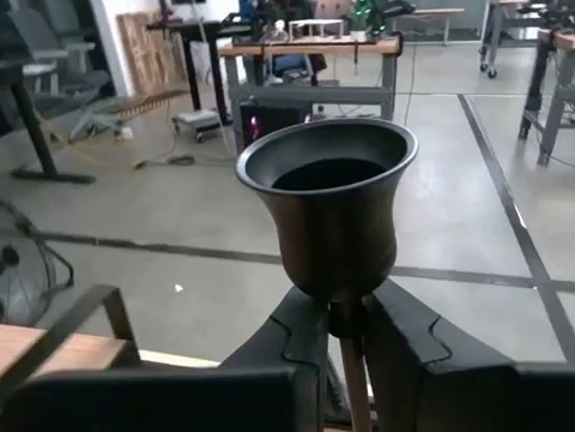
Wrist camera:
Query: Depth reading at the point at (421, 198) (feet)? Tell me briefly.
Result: About 7.8 feet from the camera.
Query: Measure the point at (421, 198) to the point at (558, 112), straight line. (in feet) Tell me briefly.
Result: Just about 4.1 feet.
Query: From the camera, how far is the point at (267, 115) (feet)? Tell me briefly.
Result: I'd say 8.7 feet.
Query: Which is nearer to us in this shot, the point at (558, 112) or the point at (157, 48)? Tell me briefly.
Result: The point at (558, 112).
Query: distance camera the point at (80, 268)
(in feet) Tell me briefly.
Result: It's about 6.5 feet away.
